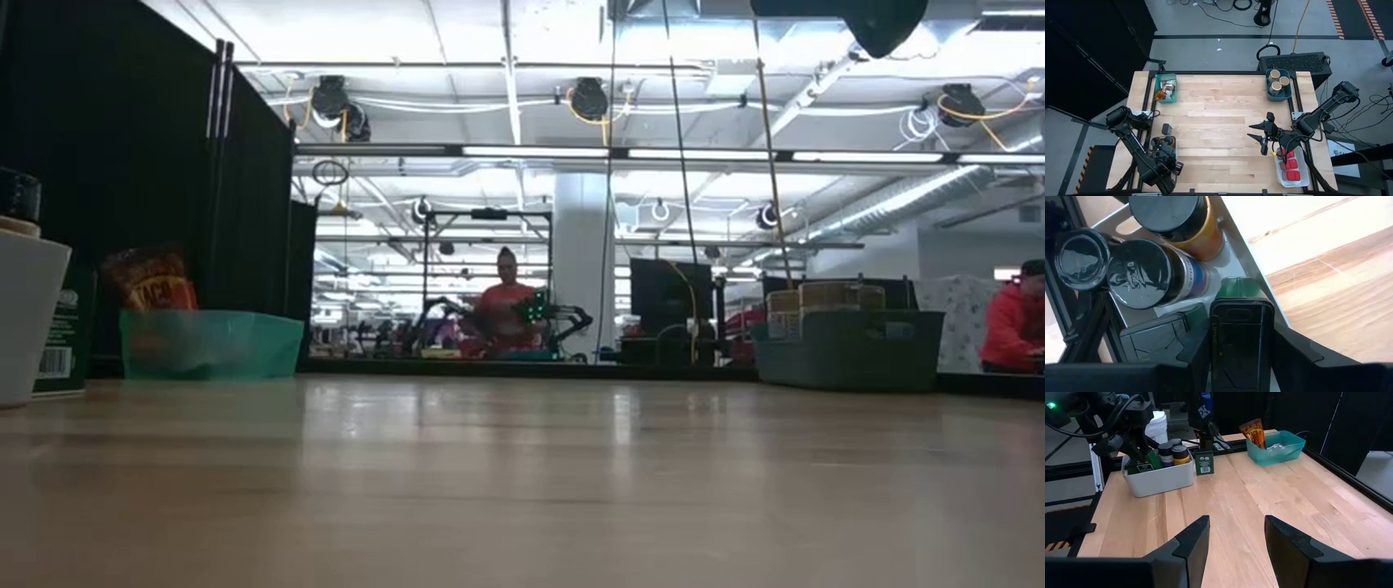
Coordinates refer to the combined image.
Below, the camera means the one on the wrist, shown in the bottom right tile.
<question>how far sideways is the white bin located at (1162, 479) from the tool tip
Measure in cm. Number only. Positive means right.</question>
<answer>-17.4</answer>
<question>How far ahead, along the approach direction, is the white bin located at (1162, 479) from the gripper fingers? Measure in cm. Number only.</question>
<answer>37.9</answer>
